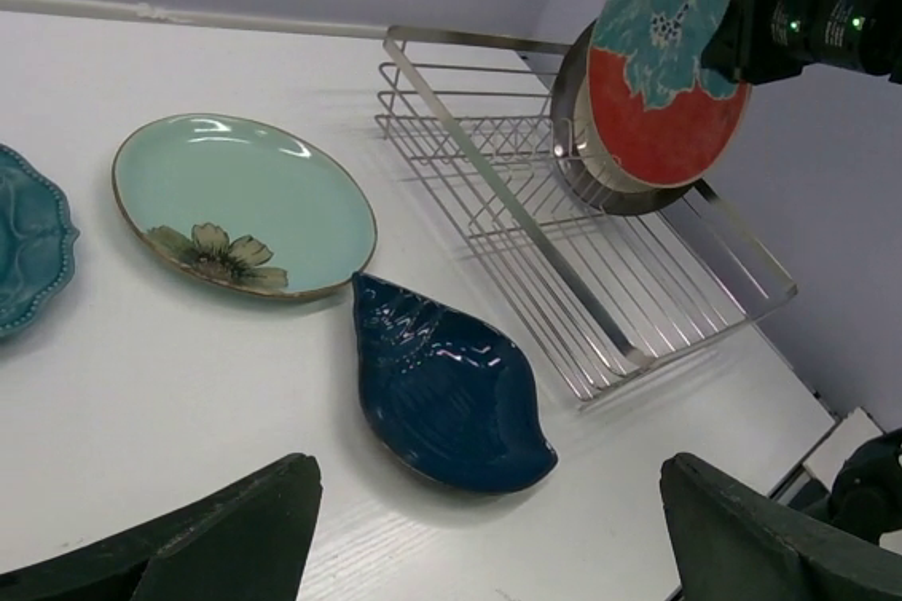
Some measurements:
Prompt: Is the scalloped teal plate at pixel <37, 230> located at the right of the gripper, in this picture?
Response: no

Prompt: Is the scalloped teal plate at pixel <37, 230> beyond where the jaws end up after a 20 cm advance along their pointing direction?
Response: yes

